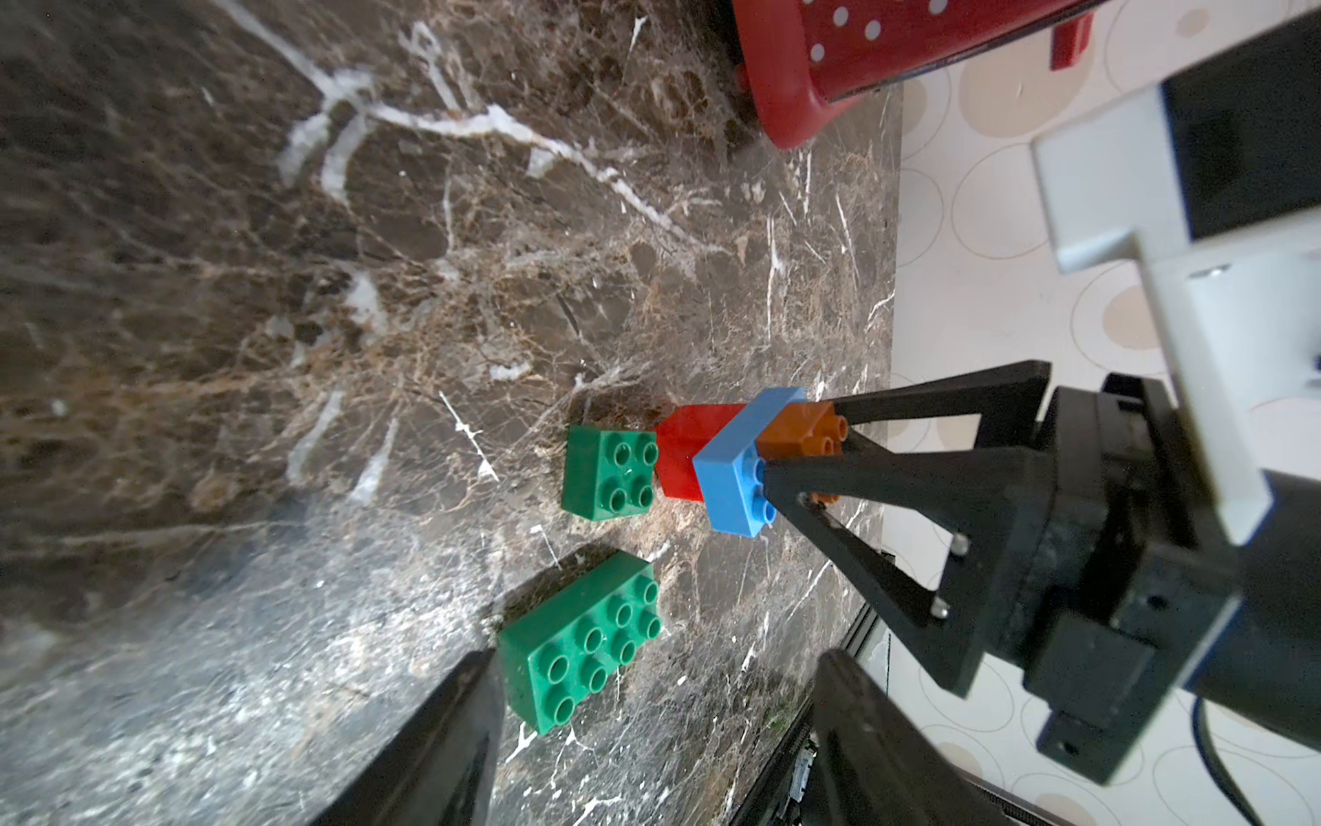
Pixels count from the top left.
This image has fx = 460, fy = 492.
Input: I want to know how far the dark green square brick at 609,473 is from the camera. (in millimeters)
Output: Depth: 174 millimeters.
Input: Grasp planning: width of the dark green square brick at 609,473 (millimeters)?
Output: About 35 millimeters across.
